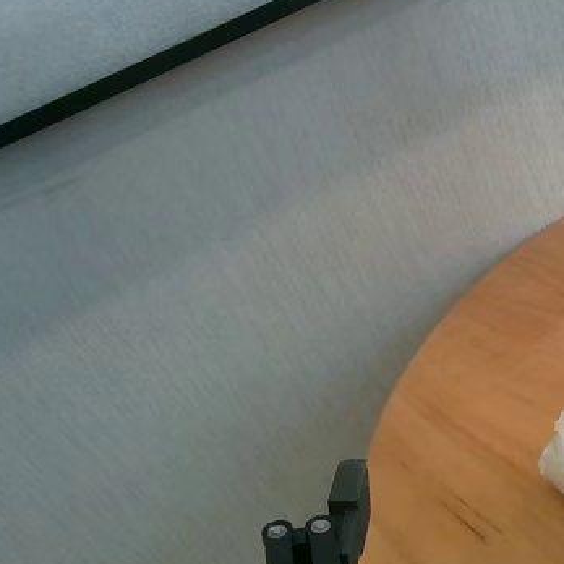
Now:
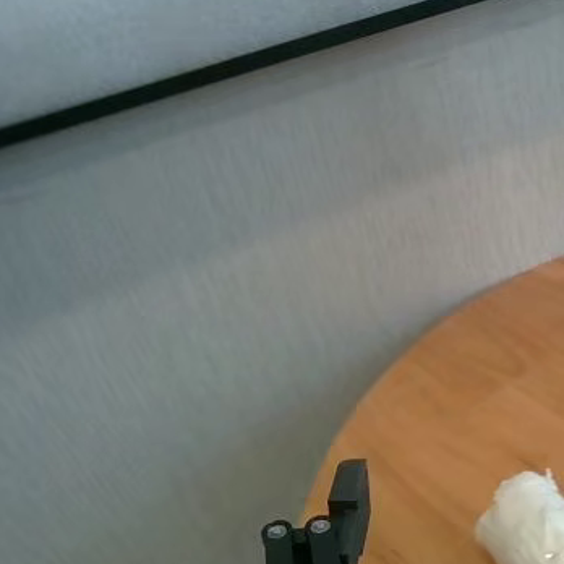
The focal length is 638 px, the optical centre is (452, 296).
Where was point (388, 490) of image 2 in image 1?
[446, 439]
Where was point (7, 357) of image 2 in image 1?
[64, 348]
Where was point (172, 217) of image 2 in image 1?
[203, 192]
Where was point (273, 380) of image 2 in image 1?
[324, 350]
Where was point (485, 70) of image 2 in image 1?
[502, 1]
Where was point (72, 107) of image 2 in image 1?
[89, 86]
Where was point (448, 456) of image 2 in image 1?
[505, 399]
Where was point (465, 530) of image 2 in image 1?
[529, 467]
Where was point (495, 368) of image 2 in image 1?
[547, 309]
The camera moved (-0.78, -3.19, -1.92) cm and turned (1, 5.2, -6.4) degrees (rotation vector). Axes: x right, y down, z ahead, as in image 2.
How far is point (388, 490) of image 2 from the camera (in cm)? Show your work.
Same point in image 1: (446, 439)
Lens distortion: small
Without the rotation = (446, 439) rotated by (-1, -5.2, 6.4) degrees = (371, 447)
Disparity in y = 447 - 490 = -43 px
Pixels from centre = 447 - 296 = 151 px
Depth = (focal length * move down - pixels from centre * move ahead) / disparity = (638 * (-3.19) - 151 * (-1.92)) / (-43) = (-2035.22 - (-289.92)) / (-43) = -1745.3 / (-43) = 40.6 cm
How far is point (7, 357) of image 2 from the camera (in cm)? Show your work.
Same point in image 1: (64, 348)
Lens distortion: too large to triangulate
Estimated depth ≈ 45.2 cm
